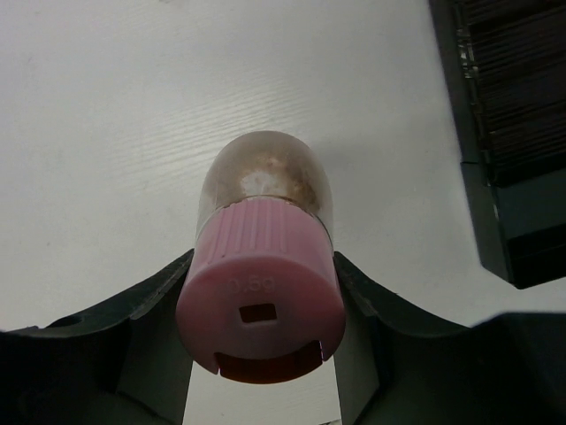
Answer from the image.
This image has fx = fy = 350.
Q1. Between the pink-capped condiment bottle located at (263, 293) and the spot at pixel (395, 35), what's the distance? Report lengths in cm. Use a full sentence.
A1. The distance separating the pink-capped condiment bottle located at (263, 293) and the spot at pixel (395, 35) is roughly 28.5 cm.

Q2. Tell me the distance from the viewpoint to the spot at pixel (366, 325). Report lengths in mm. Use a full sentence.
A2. Measured from the camera, the spot at pixel (366, 325) is 77 mm away.

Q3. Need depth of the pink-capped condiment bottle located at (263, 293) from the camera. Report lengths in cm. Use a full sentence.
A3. In camera coordinates, the pink-capped condiment bottle located at (263, 293) has a depth of 9.1 cm.

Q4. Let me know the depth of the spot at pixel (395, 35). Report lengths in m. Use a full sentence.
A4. In camera coordinates, the spot at pixel (395, 35) has a depth of 0.292 m.

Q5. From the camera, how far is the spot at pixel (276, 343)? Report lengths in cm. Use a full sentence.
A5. The estimated depth of the spot at pixel (276, 343) from the camera is 9.9 cm.

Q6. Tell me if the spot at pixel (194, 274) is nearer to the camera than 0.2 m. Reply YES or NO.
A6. YES

